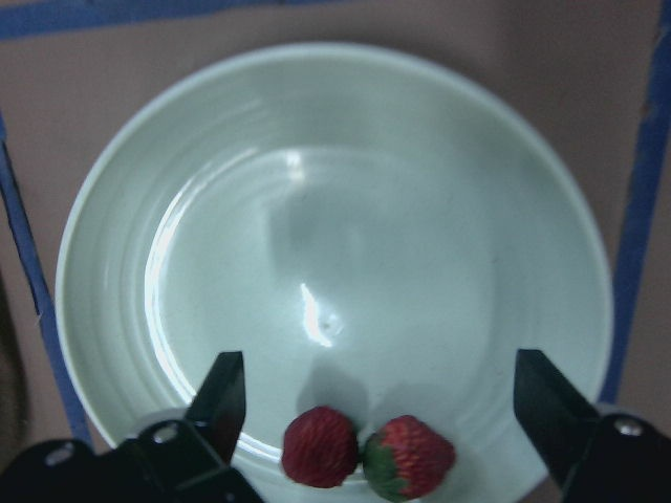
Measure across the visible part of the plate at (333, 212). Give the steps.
Physical span ≈ 18.8 cm
Edge pixels: (58, 272), (607, 272)
Apparent span = 607 - 58 = 549 px
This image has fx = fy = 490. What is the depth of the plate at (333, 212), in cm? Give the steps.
Depth = focal length × physical span / apparent span = 490 × 18.8 / 549 = 16.8 cm
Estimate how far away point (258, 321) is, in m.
0.20
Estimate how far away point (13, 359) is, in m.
0.23
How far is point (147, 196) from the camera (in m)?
0.17
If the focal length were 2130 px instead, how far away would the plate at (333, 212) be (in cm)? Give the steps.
Depth = focal length × physical span / apparent span = 2130 × 18.8 / 549 = 72.9 cm
